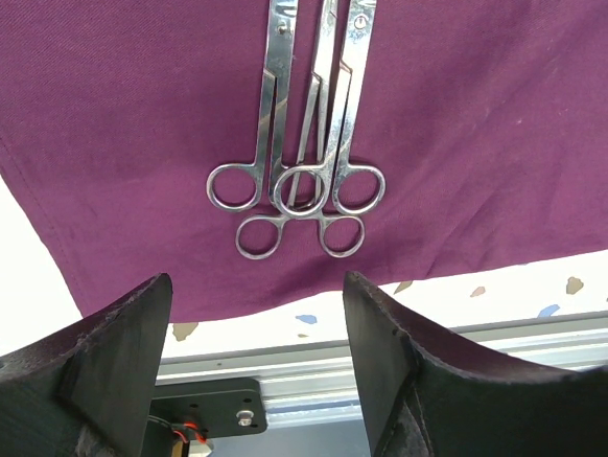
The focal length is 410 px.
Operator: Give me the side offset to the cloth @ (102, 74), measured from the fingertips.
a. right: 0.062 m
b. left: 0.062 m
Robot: b
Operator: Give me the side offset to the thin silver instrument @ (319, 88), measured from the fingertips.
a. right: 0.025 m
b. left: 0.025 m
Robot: a
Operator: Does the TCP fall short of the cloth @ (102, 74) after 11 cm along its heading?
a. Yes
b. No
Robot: b
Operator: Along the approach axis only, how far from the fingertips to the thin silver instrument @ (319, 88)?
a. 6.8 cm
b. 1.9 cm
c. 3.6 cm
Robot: a
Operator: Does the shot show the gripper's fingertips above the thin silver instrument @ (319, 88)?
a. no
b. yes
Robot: a
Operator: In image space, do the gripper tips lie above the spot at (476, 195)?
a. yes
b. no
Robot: b
